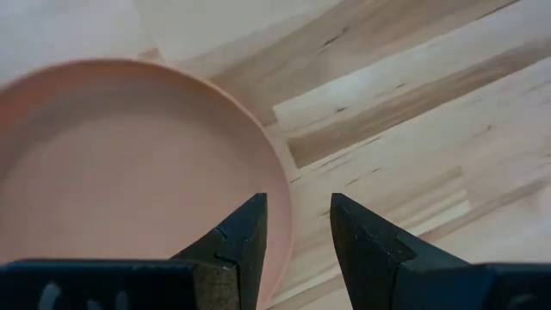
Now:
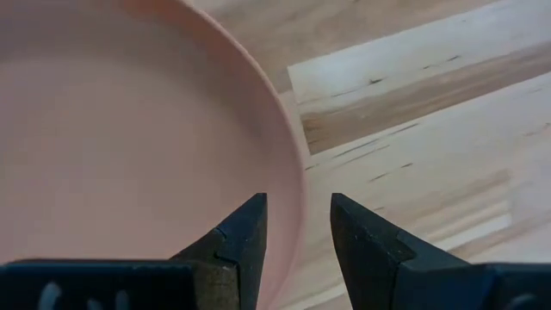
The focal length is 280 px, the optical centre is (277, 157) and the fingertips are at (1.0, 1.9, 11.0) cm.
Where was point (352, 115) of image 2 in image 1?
[327, 136]
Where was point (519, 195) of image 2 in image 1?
[475, 185]
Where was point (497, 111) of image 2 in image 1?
[443, 121]
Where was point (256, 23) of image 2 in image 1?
[246, 78]
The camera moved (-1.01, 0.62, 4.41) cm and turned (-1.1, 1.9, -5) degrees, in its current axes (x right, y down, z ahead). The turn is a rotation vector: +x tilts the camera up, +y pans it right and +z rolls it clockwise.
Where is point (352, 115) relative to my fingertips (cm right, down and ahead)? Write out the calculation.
Match in image 1: (327, 136)
Lens distortion: small
Corrected for the turn = (327, 136) rotated by (1.1, -1.9, 5) degrees = (319, 135)
Shift in x = 319 - 352 = -33 px
Pixels from centre = 319 - 277 = 42 px
Depth = (focal length · move right - pixels from centre · move ahead) / shift = (280 · (-1.01) - 42 · 4.41) / (-33) = (-282.8 - 185.22) / (-33) = -468.02 / (-33) = 14.2 cm
Right of the camera = (x - centre x) · depth / focal length = (352 - 277) · 14.2 / 280 = 3.8 cm
Down from the camera = (y - centre y) · depth / focal length = (115 - 157) · 14.2 / 280 = -2.1 cm
Offset = (right, down, depth) - fingertips = (3.8, -2.1, 14.2) - (1.0, 1.9, 11.0) = (2.8, -4.0, 3.2) cm
Would the fingertips close on that exact spot? no
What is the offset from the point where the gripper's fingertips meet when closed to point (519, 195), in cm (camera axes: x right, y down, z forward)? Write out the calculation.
Match in image 1: (475, 185)
Lens distortion: small
Corrected for the turn = (475, 185) rotated by (1.1, -1.9, 5) degrees = (458, 195)
Shift in x = 458 - 519 = -61 px
Pixels from centre = 458 - 277 = 181 px
Depth = (focal length · move right - pixels from centre · move ahead) / shift = (280 · (-1.01) - 181 · 4.41) / (-61) = (-282.8 - 798.21) / (-61) = -1081.01 / (-61) = 17.7 cm
Right of the camera ≈ 15.6 cm
Down from the camera ≈ 2.5 cm
Offset = (right, down, depth) - fingertips = (15.6, 2.5, 17.7) - (1.0, 1.9, 11.0) = (14.6, 0.6, 6.7) cm
Would the fingertips close on that exact spot? no
